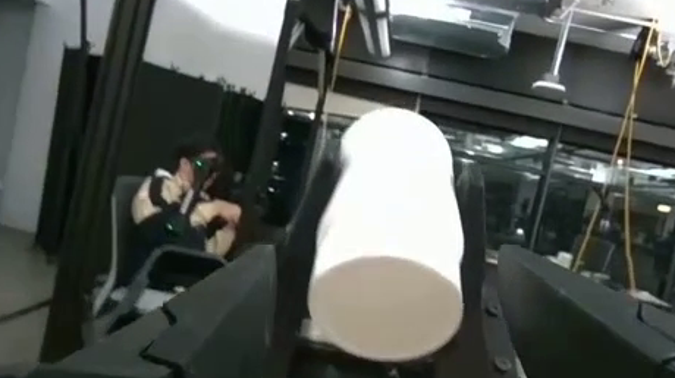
1. Point (41, 246) is how far from the camera?
4.04 m.
2. Depth-wise, which is further back, point (216, 12) or point (460, 365)?
Point (216, 12).
3. What's the z-distance of point (561, 147) from the camera?
4.32 m.
4. I want to know how far point (175, 334) is from the camera.
0.07 m.
5. camera distance: point (358, 84) less than point (25, 49)?
No.
